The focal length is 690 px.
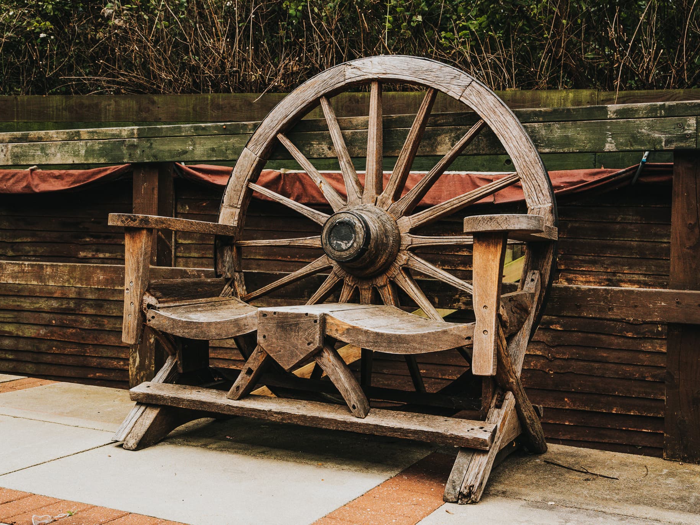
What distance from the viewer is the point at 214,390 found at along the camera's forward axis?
2.90 metres

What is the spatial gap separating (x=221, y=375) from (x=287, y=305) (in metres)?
0.89

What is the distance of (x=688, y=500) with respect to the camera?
243cm

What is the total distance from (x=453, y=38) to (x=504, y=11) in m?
0.41

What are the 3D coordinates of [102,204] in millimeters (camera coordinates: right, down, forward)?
(-1833, -429, 5089)

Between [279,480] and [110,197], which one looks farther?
[110,197]

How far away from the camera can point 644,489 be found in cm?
253

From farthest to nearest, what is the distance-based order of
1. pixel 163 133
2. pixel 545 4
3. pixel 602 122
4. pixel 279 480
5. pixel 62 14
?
pixel 62 14, pixel 545 4, pixel 163 133, pixel 602 122, pixel 279 480

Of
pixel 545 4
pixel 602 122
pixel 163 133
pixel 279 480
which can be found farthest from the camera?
pixel 545 4

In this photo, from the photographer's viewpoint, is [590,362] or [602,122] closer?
[602,122]

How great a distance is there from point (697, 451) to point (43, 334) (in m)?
4.54

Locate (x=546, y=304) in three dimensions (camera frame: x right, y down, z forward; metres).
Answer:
(0.83, 0.18, 2.87)

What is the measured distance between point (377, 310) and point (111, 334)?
9.84 feet

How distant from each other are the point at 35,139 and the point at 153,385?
6.62ft

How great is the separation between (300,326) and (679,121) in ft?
5.84

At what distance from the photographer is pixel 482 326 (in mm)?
2262

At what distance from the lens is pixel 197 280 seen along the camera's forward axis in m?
3.27

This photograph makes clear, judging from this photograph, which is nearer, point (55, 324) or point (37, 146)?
point (37, 146)

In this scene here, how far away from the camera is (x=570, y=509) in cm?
228

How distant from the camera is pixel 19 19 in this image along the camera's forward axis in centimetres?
574

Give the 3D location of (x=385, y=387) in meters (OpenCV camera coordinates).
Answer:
(0.23, 0.82, 4.49)

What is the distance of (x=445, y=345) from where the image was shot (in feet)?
7.63

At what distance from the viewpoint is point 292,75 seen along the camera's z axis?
4.93 metres
